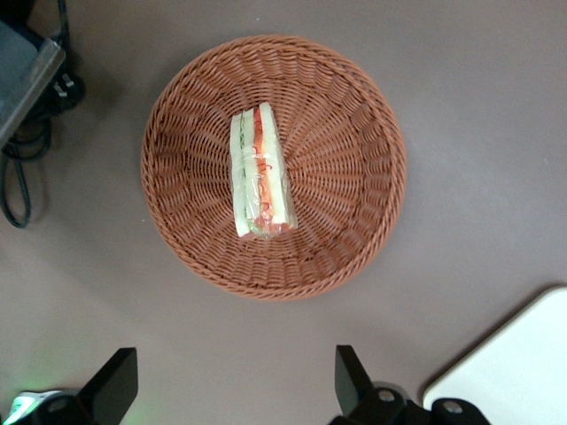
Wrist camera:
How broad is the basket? 11.4 in.
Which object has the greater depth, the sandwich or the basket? The basket.
